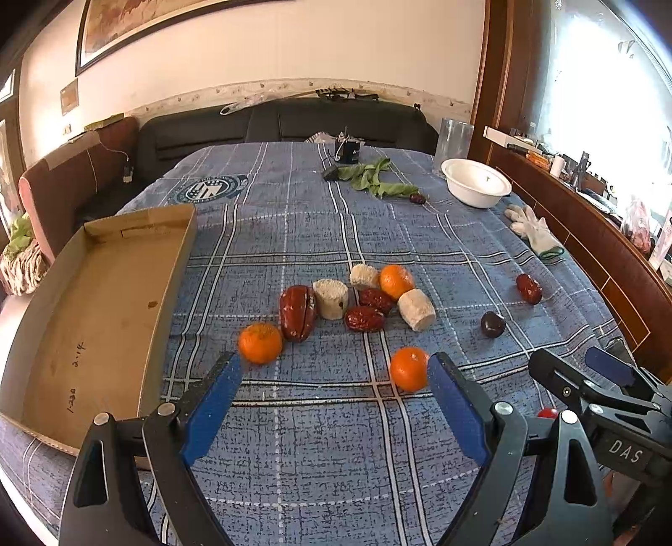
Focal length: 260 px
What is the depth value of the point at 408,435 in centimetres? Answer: 14.8
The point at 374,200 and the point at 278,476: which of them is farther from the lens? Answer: point at 374,200
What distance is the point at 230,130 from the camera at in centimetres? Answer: 115.1
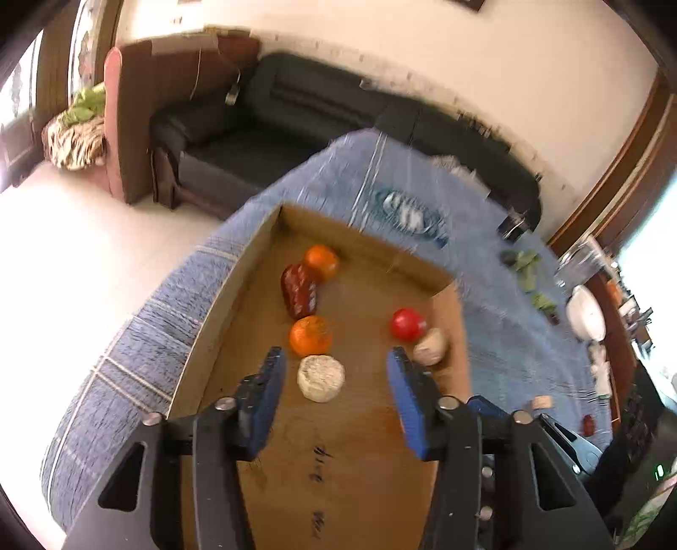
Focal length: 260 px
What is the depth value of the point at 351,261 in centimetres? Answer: 27.2
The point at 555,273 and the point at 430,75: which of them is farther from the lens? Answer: point at 430,75
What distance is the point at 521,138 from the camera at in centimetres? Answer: 107.2
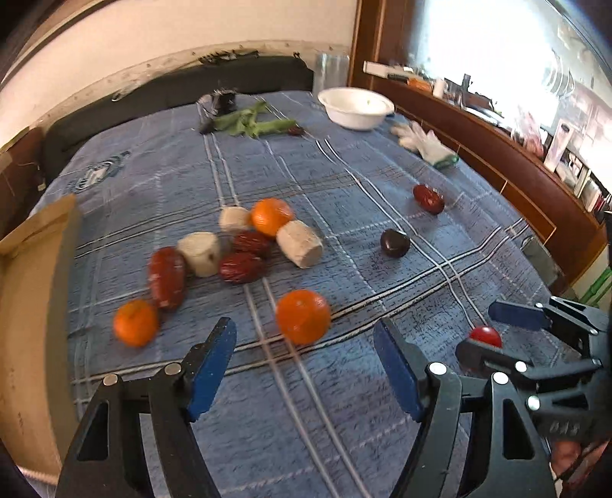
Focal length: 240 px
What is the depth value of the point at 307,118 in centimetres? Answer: 41.8
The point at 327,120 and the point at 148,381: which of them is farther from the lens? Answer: point at 327,120
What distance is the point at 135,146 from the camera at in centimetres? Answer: 33.7
